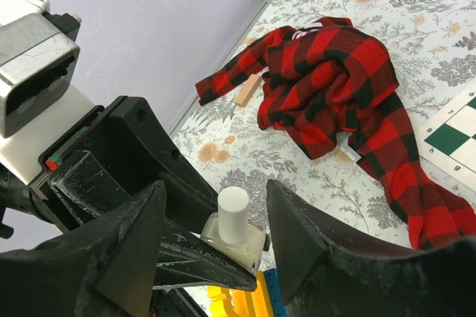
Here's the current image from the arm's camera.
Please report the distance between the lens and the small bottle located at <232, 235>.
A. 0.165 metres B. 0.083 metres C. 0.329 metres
A
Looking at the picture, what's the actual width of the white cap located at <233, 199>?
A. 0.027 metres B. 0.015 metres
B
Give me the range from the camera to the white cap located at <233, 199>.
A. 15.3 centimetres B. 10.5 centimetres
A
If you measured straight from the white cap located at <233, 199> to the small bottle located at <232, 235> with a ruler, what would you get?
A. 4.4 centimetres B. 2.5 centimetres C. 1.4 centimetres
B
